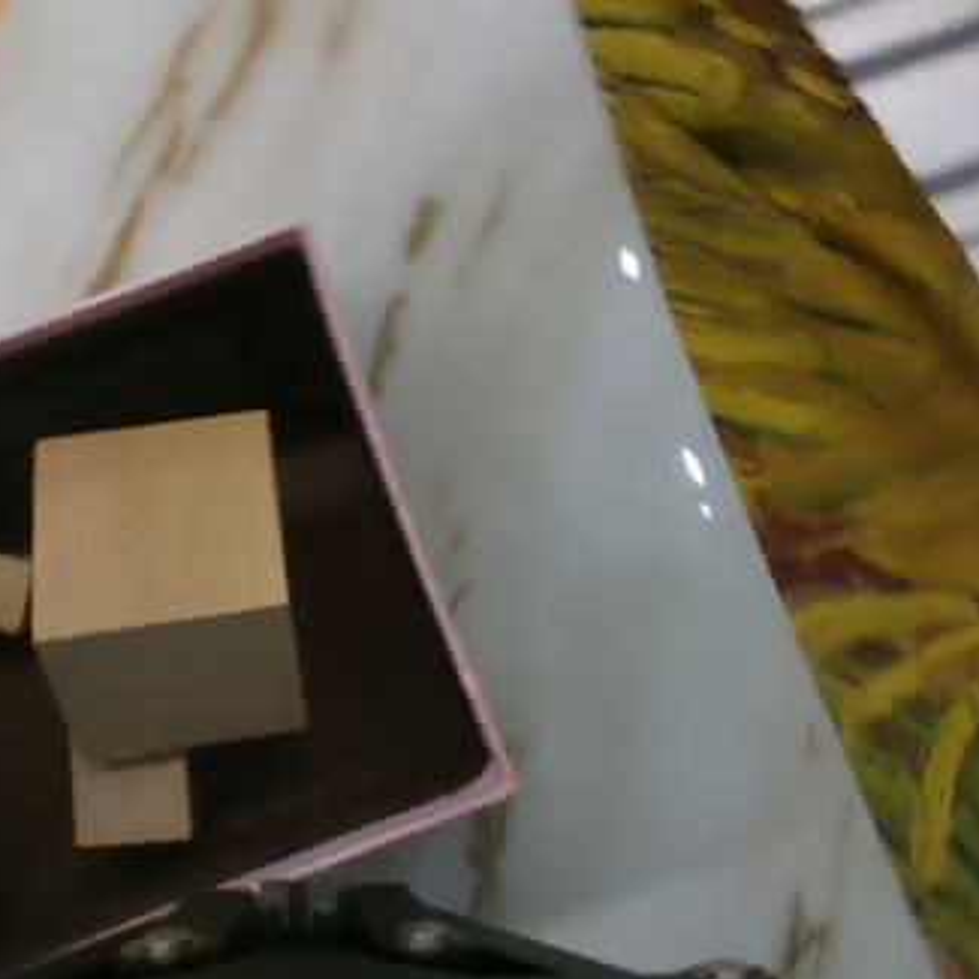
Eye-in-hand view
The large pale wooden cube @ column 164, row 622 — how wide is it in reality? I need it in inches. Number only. 2.3
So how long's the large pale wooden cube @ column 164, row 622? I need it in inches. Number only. 3.2
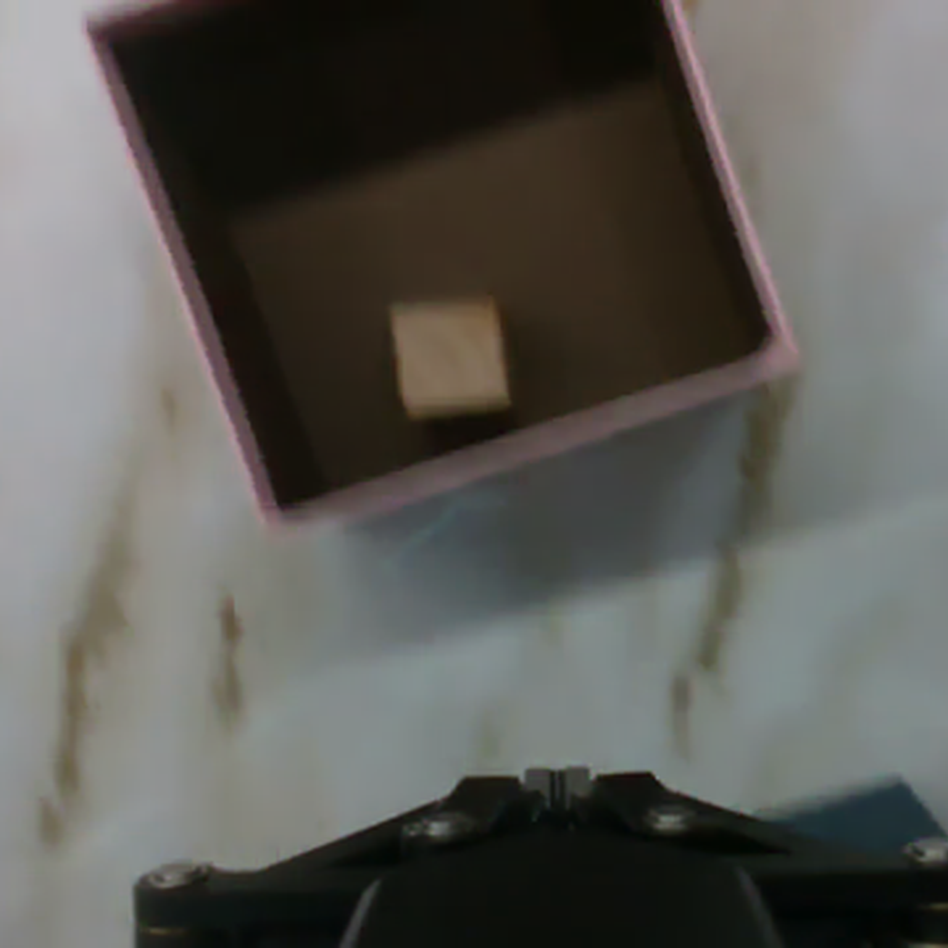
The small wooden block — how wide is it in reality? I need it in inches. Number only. 1.2
